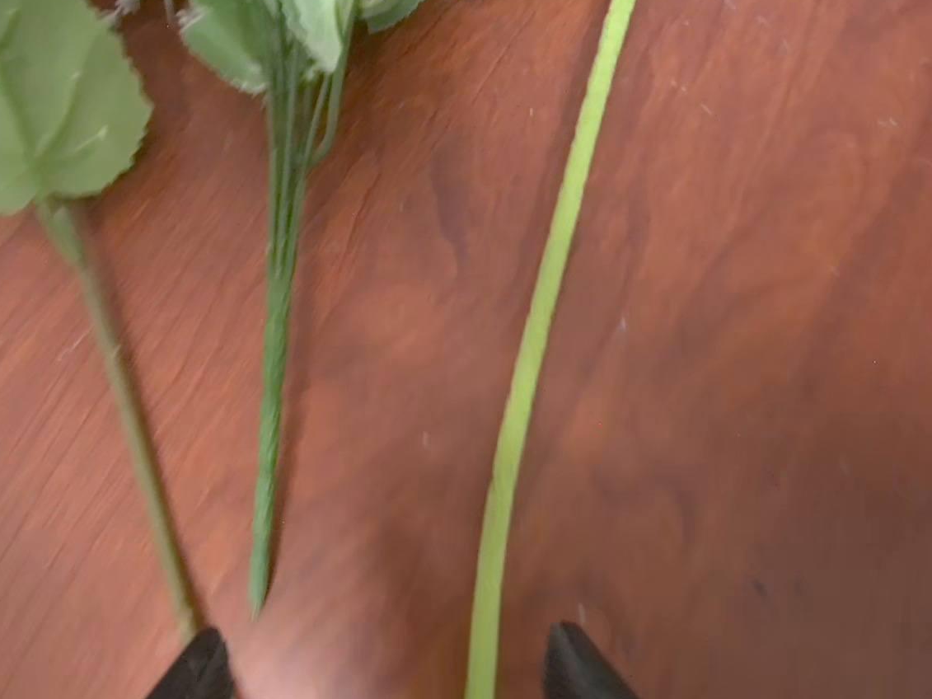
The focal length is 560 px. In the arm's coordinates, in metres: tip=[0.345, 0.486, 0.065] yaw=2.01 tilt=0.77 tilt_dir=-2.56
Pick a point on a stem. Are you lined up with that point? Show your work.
Stem: pixel (526, 371)
Going straight down, the gripper lands at: (406, 612)
Gap right in the image ≈ 0.035 m
Gap up in the image ≈ 0.058 m
Image right, in the arm's axes = (cos(yaw), sin(yaw)) = (cos(2.01), sin(2.01)) = (-0.425, 0.905)
Image up, in the arm's axes = (-sin(yaw), cos(yaw)) = (-0.905, -0.425)
Move = gap right × image right + gap up × image up = 0.035 × (-0.425, 0.905) + 0.058 × (-0.905, -0.425) = (-0.067, 0.007) m
Goal = tip + move = (0.345, 0.486) + (-0.067, 0.007) = (0.278, 0.493) m
Length of the move = √((-0.067)² + 0.007²) = 0.067 m
Lined up (within 0.02 m)? 0.067 ≥ 0.02, so no
